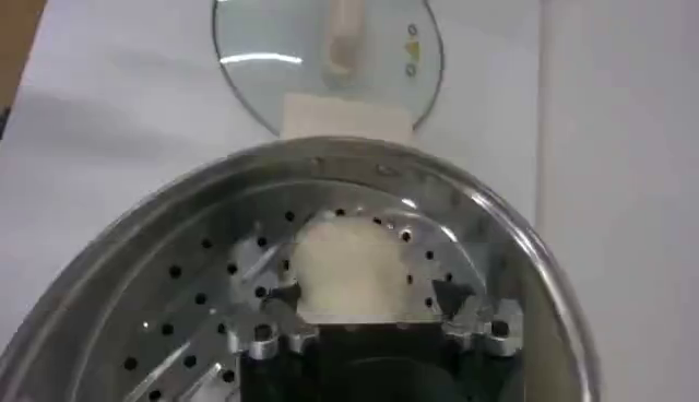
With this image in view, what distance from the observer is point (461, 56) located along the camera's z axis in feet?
1.59

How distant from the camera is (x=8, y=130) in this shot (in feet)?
1.09

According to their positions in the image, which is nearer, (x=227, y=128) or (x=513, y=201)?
(x=227, y=128)

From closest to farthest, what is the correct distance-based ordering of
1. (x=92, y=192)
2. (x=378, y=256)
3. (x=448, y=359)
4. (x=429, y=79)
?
(x=448, y=359)
(x=378, y=256)
(x=92, y=192)
(x=429, y=79)

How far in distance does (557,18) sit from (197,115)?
20.56 inches

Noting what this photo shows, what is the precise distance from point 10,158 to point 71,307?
287mm

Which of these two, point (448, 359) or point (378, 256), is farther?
point (378, 256)

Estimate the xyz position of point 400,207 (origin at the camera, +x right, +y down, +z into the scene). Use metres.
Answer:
(0.033, 0.001, 0.246)

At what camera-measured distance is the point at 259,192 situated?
23.0cm

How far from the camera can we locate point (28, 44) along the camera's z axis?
35.3 cm

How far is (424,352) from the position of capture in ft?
0.41

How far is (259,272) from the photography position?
0.23 metres

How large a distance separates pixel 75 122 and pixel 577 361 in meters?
0.46

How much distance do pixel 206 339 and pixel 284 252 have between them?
0.07 meters

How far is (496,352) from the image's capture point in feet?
0.41

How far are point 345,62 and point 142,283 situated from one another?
29.8cm

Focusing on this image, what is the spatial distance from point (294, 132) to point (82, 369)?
0.17 metres

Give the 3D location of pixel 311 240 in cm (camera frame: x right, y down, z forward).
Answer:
(-2.5, 2.1, 22.1)

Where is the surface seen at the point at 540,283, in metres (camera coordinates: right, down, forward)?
(0.111, 0.045, 0.208)

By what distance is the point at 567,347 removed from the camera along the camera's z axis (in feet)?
0.68

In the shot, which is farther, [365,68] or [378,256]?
[365,68]

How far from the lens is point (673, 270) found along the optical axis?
0.41 m

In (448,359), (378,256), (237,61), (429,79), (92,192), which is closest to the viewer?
(448,359)
